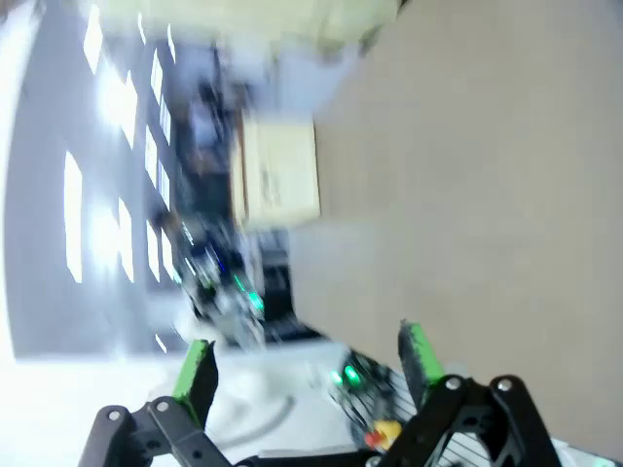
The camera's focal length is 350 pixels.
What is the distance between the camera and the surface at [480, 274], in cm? about 39.5 centimeters
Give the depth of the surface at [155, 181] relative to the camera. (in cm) about 493.6 centimeters
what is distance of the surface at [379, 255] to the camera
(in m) about 0.646 meters
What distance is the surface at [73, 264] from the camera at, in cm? about 277.7 centimeters
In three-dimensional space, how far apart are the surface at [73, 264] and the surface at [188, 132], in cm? about 305.9 centimeters
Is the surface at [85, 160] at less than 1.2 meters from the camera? no
